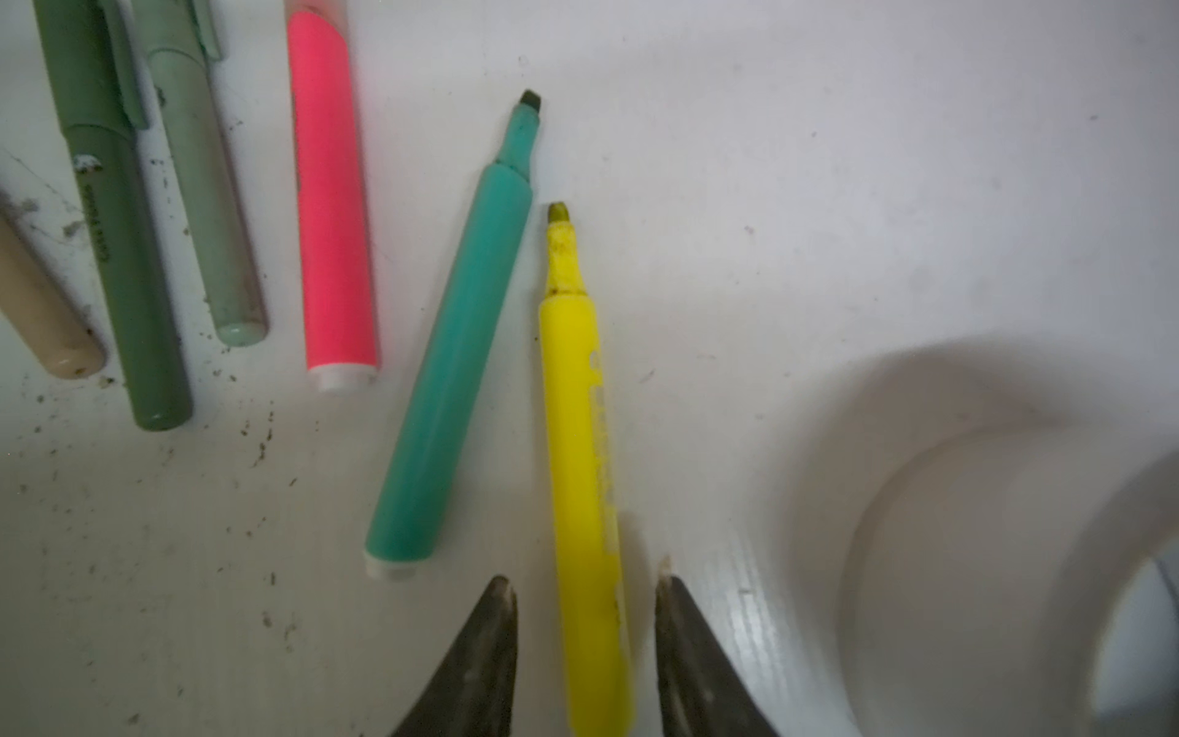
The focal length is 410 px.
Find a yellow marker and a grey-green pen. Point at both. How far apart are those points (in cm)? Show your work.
Yellow marker: pixel (595, 640), depth ≈ 9.2 cm
Grey-green pen: pixel (178, 37), depth ≈ 11.8 cm
Difference in the image plane ≈ 18.8 cm
Depth difference = 11.8 - 9.2 = 2.6 cm
Straight-line distance = sqrt(difference in the image plane^2 + depth difference^2) = sqrt(18.8^2 + 2.6^2) = 19.0 cm
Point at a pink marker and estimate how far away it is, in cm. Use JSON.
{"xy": [333, 234], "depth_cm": 10.6}
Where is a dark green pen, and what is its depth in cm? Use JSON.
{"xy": [108, 109], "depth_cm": 11.5}
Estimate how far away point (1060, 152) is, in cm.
11.6
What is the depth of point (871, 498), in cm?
10.6
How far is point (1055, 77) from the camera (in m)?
0.120
